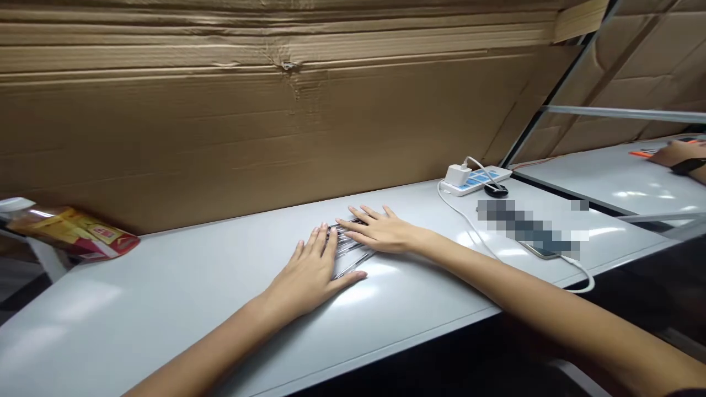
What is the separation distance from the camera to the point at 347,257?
0.313 metres

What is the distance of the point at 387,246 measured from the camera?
0.939 ft

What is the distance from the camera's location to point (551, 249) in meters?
0.301

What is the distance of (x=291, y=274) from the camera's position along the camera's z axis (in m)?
0.245

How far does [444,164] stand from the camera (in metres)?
0.496

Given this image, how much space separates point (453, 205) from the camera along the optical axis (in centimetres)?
43.2

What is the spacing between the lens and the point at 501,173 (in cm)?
50.5
